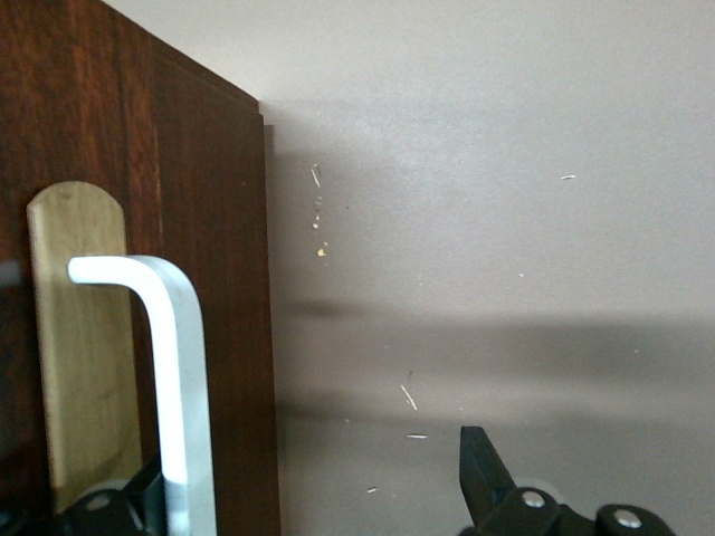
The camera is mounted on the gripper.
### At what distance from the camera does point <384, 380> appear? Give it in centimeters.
25.9

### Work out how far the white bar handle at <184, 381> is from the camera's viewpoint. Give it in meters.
0.113

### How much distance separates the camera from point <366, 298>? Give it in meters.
0.257

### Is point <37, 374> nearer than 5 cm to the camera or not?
Nope.

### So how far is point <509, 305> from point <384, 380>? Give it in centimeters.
8.5

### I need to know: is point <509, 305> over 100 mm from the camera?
Yep.

